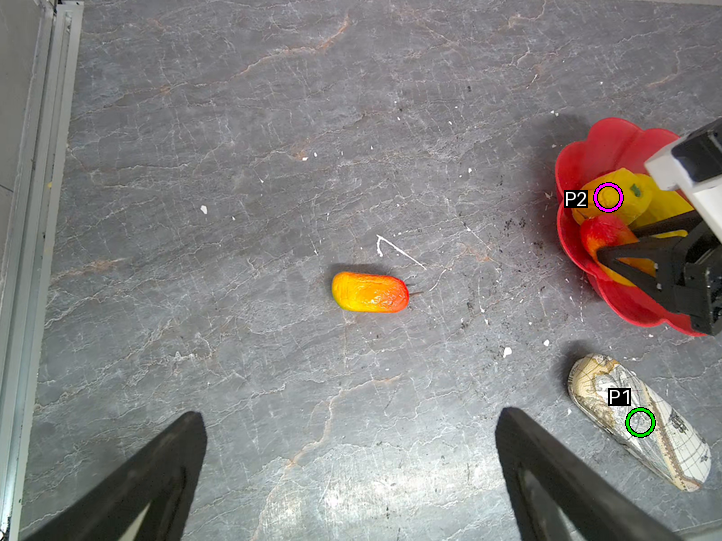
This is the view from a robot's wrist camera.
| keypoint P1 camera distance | 31.6 cm |
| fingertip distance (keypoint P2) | 39.0 cm |
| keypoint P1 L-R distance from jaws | 30.2 cm right |
